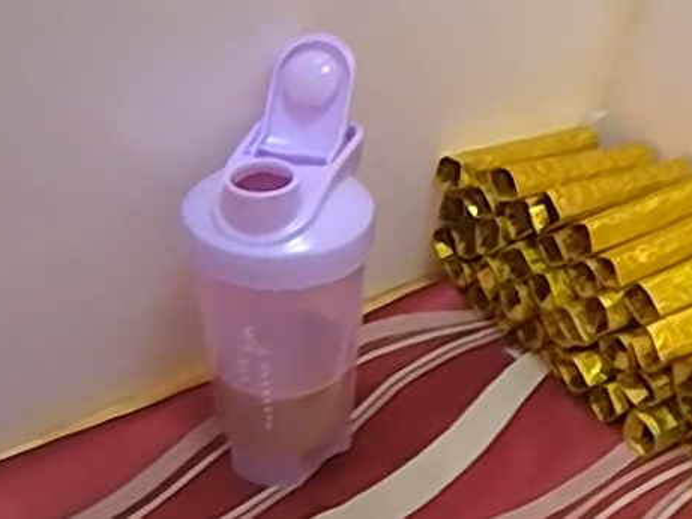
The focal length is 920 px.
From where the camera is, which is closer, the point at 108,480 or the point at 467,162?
the point at 108,480

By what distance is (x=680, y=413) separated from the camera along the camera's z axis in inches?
19.22

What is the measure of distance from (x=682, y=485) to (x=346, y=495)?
0.572 feet

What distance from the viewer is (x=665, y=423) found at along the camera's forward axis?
482 mm

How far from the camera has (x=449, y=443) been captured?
498 millimetres

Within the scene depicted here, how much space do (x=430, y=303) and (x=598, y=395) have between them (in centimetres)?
12.7

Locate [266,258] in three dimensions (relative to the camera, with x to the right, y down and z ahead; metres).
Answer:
(-0.034, 0.000, 0.390)

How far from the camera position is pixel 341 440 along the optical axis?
0.496 metres

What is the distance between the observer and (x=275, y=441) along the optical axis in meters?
0.488

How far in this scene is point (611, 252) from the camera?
494 millimetres

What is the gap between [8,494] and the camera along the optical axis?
45.2cm

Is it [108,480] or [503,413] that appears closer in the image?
[108,480]

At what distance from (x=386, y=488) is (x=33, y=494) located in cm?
17.5

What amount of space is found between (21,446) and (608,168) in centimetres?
37.8

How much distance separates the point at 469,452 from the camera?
49.4 cm

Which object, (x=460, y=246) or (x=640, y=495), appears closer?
(x=640, y=495)

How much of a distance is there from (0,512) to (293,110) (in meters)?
0.240

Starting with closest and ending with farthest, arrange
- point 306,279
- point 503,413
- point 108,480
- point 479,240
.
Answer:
point 306,279 < point 108,480 < point 503,413 < point 479,240

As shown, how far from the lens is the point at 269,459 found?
0.480 meters

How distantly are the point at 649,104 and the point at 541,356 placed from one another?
0.660 ft

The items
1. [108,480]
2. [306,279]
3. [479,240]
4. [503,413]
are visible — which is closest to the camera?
[306,279]

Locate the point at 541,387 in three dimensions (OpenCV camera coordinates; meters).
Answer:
(0.114, 0.075, 0.537)

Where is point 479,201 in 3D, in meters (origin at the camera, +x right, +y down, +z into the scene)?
(0.082, -0.035, 0.564)
